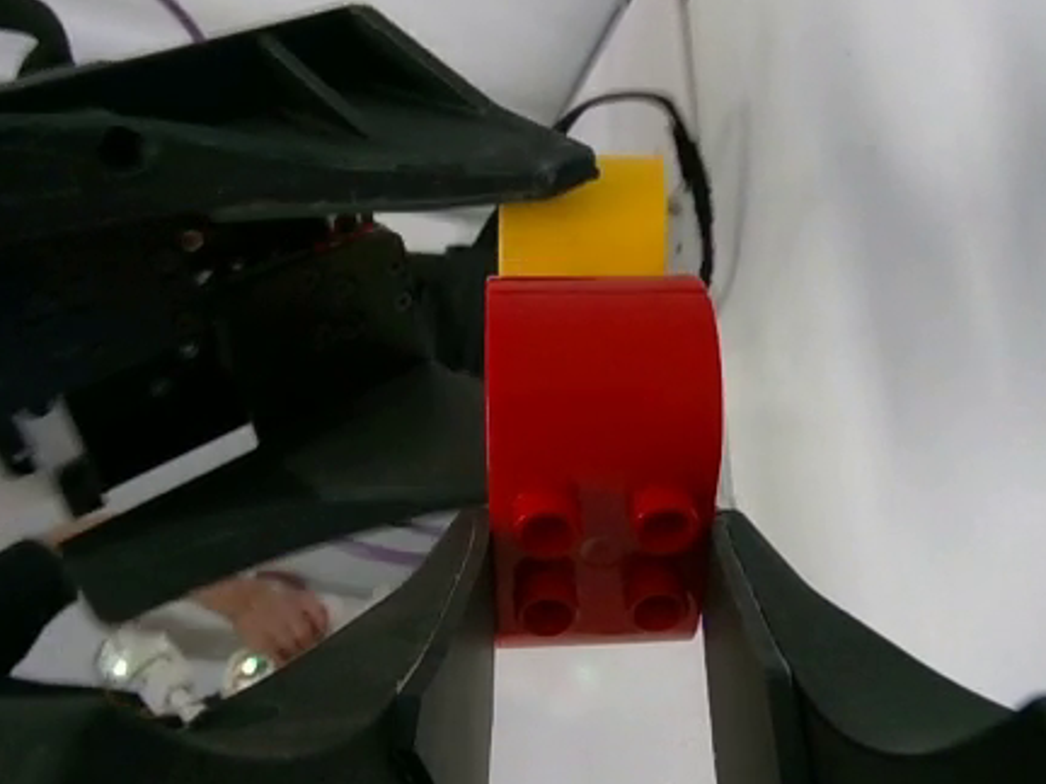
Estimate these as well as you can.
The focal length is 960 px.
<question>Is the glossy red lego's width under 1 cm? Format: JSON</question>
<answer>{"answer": false}</answer>
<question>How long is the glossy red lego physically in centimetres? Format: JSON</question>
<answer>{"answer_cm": 5.3}</answer>
